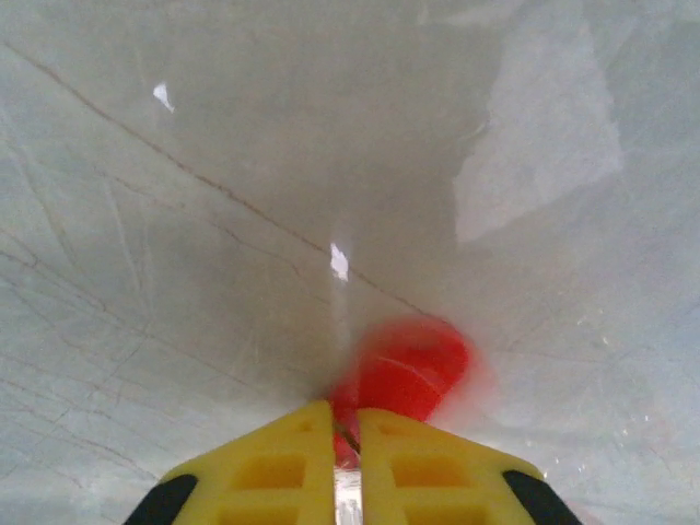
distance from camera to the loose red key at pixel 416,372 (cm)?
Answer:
I'd estimate 9 centimeters.
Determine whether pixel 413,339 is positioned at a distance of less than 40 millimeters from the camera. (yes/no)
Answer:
No.
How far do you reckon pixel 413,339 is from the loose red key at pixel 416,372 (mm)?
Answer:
About 11 millimeters, straight-line.
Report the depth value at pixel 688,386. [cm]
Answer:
About 10 centimeters from the camera.
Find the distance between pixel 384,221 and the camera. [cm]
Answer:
6 centimeters.
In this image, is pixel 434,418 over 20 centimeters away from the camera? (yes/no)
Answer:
No.
